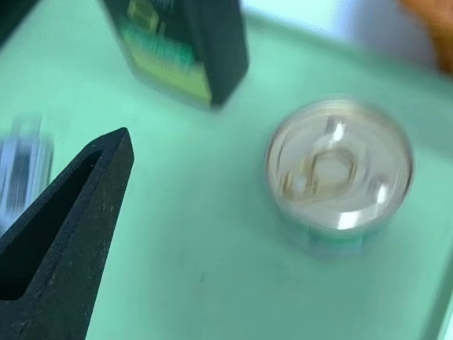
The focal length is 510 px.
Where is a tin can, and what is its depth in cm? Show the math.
Position in the image: (340, 165)
Opposite edges: (285, 119), (387, 221)
Span in the image = sqrt((387 - 285)^2 + (221 - 119)^2) = 144 px
Actual span: about 6.7 cm
Depth = focal length * actual span / span in the image = 510 * 6.7 / 144 = 23.7 cm
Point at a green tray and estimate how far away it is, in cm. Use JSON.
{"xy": [255, 338], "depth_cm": 23.1}
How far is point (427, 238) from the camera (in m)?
0.254
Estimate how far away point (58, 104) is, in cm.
29.7
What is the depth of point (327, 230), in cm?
22.5
